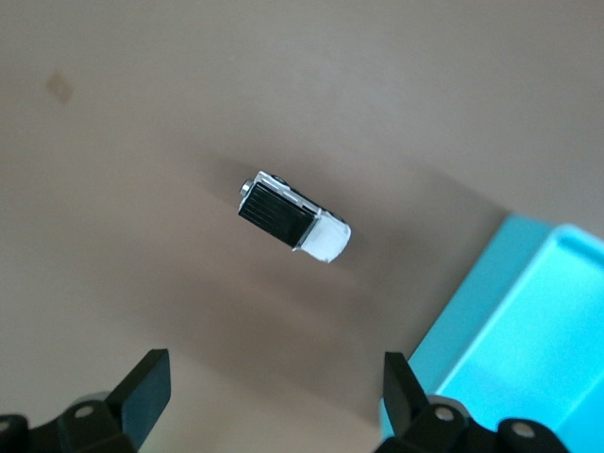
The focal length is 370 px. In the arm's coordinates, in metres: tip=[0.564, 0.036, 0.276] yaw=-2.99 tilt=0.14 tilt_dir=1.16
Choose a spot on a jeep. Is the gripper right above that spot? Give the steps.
Jeep: at (293, 217)
Where the gripper would land: (308, 234)
Offset right in the image ≈ -0.015 m
Offset up in the image ≈ 0.020 m
Image right, in the arm's axes = (cos(yaw), sin(yaw)) = (cos(-2.99), sin(-2.99)) = (-0.989, -0.151)
Image up, in the arm's axes = (-sin(yaw), cos(yaw)) = (0.151, -0.989)
Move = offset right × image right + offset up × image up = -0.015 × (-0.989, -0.151) + 0.020 × (0.151, -0.989) = (0.018, -0.018) m
New position = tip + move = (0.564, 0.036) + (0.018, -0.018) = (0.582, 0.018) m
Distance to move = √(0.018² + (-0.018)²) = 0.025 m
Lined up (within 0.02 m)? 0.025 ≥ 0.02, so no
